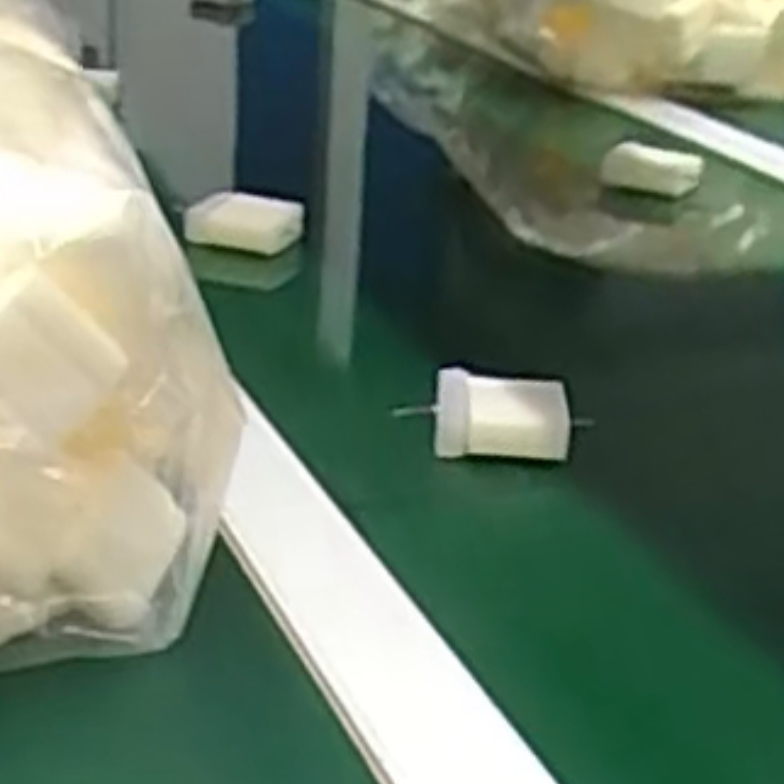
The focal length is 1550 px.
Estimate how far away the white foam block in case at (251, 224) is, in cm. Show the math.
Opposite edges: (183, 212), (303, 233)
True size ≈ 6.3 cm
Size in pixels = sqrt((303 - 183)^2 + (233 - 212)^2) = 122 px
Depth = focal length * true size / size in pixels = 1550 * 6.3 / 122 = 80.0 cm
